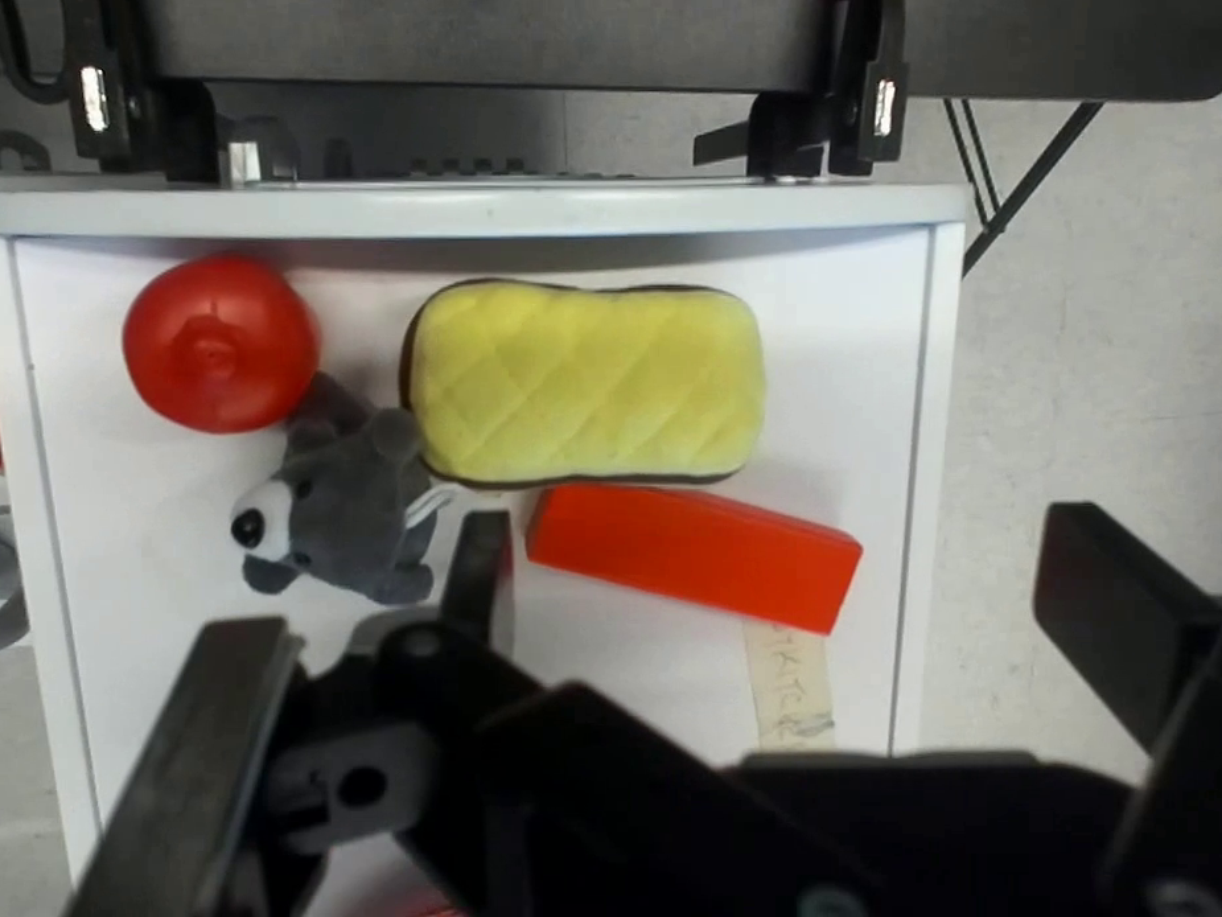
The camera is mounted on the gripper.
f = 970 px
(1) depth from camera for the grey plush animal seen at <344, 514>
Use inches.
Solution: About 8.4 in.
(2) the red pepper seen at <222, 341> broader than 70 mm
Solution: No.
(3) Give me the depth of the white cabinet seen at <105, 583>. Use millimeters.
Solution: About 260 mm.
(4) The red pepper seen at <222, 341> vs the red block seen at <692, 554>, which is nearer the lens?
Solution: The red pepper.
